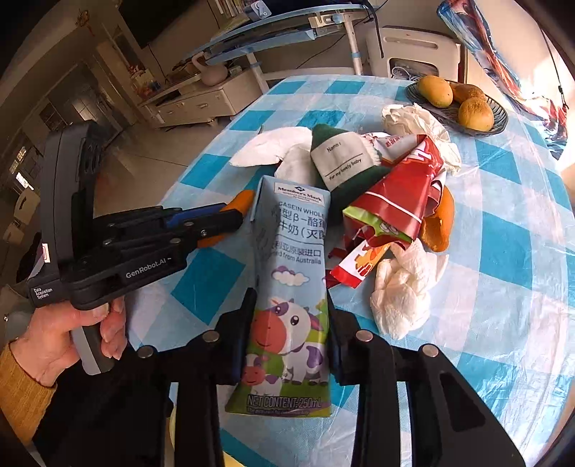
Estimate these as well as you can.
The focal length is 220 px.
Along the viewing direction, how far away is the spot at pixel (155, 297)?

0.176 meters

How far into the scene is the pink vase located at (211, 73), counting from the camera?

0.951 meters

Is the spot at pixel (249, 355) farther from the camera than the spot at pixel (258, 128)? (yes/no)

no

